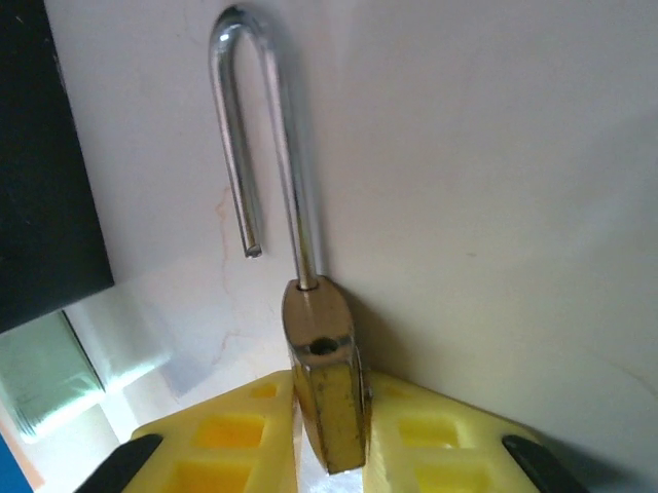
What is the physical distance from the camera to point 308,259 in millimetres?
84

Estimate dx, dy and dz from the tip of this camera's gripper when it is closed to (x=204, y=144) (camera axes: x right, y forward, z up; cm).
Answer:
(-3.3, 1.1, 6.0)

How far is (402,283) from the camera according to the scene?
0.074m

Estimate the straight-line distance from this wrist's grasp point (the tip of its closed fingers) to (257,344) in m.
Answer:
0.042

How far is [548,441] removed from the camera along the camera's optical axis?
6.4 centimetres

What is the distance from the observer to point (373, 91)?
0.062 meters

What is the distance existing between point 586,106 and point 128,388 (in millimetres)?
417

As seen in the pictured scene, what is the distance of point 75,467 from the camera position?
652 mm

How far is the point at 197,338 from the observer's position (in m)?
0.169

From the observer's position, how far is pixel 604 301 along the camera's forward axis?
1.98 inches

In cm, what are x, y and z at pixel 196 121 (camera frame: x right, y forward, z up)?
(-3.3, 10.3, 3.1)

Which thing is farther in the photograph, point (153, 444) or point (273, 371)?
point (273, 371)

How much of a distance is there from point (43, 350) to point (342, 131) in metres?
0.552

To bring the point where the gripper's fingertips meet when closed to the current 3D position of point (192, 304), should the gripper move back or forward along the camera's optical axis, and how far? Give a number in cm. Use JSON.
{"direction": "forward", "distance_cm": 6.4}

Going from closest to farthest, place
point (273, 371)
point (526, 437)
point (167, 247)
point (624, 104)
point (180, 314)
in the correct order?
point (624, 104)
point (526, 437)
point (273, 371)
point (167, 247)
point (180, 314)

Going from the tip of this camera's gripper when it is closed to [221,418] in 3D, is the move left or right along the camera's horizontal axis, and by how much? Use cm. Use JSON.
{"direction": "left", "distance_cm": 2.0}

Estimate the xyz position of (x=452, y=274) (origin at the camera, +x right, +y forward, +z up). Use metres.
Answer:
(0.021, 0.065, -0.005)

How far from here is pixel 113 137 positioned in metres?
0.148

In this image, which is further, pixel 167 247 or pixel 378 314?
pixel 167 247

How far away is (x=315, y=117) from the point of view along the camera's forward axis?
73 millimetres

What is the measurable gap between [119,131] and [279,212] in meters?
0.086

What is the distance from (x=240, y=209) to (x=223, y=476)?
0.190ft

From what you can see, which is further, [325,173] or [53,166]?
[53,166]

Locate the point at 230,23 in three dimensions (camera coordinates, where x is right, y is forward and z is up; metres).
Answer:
(-0.018, 0.076, 0.042)

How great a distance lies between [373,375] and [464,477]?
0.029 metres

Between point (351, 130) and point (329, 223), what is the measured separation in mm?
20

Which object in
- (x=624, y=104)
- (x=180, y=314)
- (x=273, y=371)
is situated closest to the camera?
(x=624, y=104)
